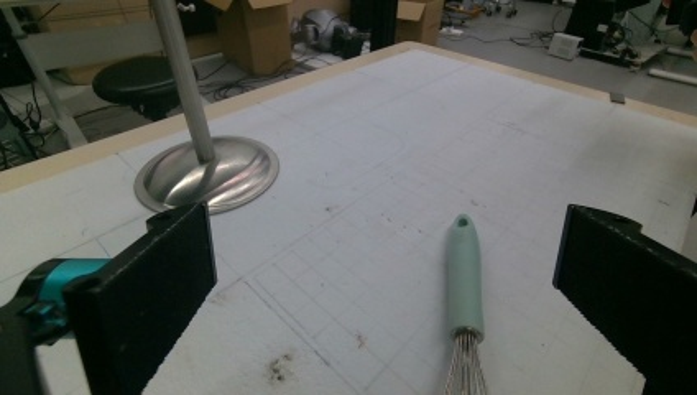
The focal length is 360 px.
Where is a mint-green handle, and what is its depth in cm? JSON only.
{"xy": [466, 316], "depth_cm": 22.8}
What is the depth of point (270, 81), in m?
2.26
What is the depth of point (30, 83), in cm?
209.3
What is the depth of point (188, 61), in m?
0.32
